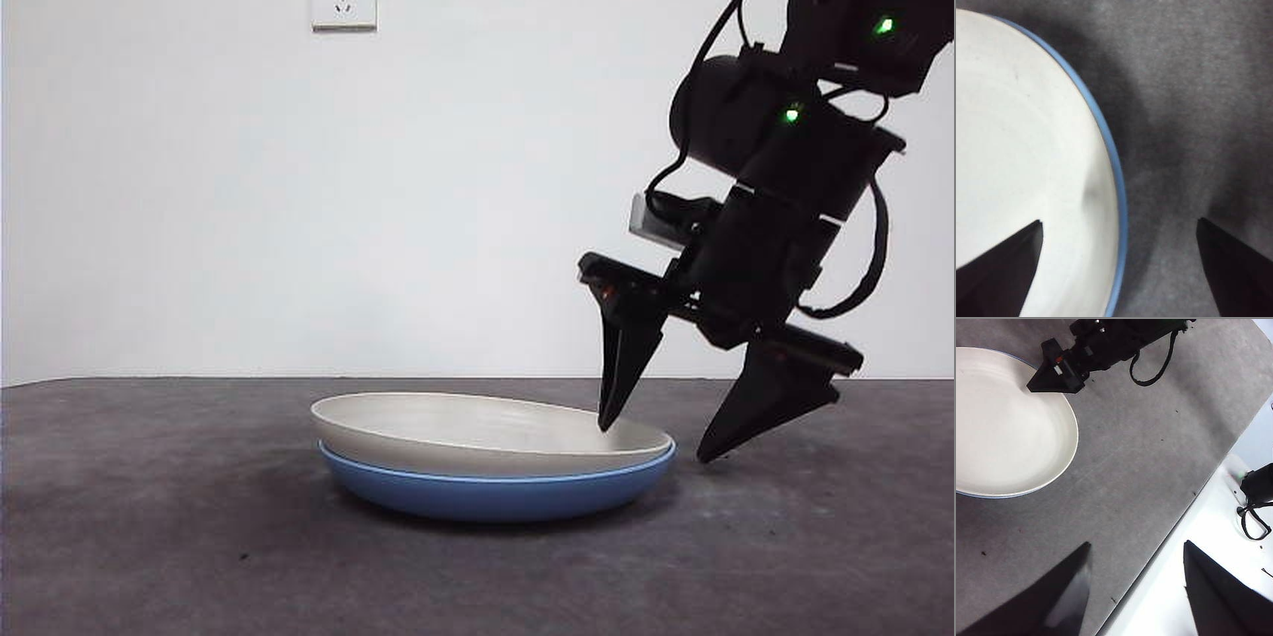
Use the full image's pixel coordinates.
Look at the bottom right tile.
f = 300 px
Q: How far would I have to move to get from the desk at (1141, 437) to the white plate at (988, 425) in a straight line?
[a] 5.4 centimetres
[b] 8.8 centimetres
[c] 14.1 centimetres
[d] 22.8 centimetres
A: d
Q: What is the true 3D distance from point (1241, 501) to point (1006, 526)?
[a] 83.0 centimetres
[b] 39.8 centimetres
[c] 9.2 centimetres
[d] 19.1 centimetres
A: b
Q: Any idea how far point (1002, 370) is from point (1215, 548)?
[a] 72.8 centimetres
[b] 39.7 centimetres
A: b
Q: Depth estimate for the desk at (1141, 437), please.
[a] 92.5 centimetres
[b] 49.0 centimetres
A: b
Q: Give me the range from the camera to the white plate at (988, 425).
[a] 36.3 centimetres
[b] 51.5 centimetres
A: a
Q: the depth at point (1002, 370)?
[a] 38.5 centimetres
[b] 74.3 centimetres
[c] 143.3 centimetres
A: a
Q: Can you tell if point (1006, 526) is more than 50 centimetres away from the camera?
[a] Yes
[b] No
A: b
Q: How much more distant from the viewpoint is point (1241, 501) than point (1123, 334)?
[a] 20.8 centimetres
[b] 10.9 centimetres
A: a
